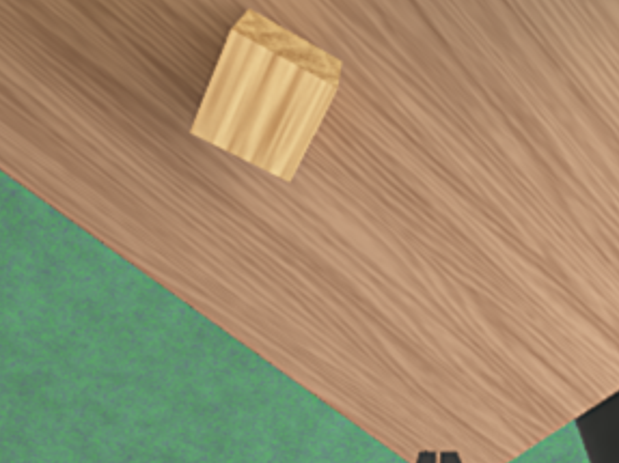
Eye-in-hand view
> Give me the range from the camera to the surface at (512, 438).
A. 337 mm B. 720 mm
A.
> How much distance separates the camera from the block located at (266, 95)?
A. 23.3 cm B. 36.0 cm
A.
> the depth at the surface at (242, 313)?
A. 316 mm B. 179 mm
A.
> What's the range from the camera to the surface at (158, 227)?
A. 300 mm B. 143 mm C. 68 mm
A.
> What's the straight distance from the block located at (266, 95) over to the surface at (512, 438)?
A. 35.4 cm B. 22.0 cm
B.
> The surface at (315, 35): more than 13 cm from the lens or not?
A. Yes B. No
A.
